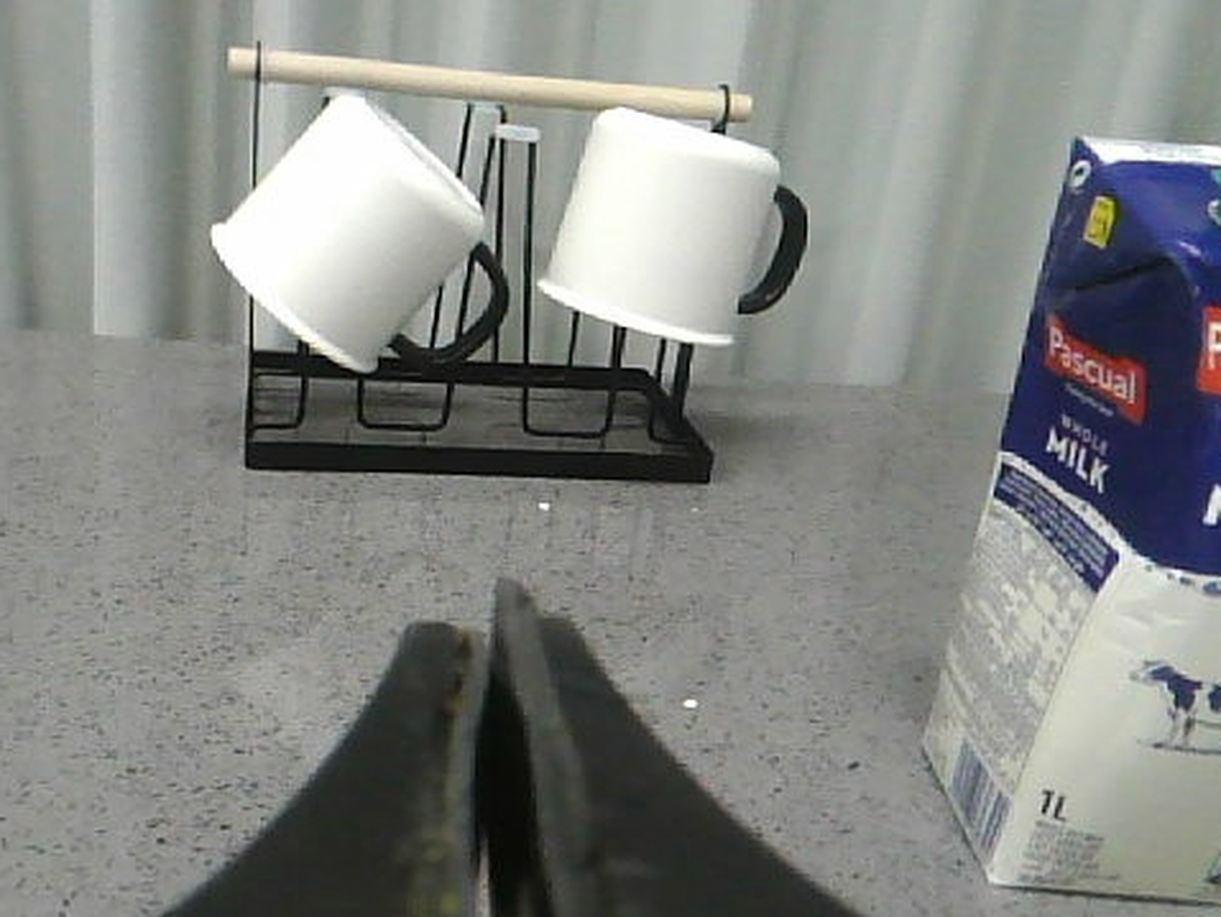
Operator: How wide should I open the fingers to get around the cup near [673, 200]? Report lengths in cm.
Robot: Approximately 8.8 cm
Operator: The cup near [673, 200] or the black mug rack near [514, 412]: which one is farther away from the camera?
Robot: The black mug rack
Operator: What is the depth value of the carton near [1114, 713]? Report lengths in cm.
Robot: Approximately 33.2 cm
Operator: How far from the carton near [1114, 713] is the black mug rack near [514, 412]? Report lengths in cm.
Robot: Approximately 38.9 cm
